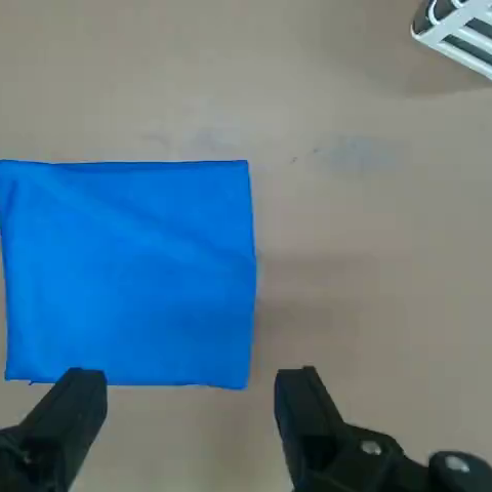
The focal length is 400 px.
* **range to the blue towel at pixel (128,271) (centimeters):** 60.0
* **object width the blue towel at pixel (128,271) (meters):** 0.384
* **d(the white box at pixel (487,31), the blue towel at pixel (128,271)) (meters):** 0.560
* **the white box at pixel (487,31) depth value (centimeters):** 47.2
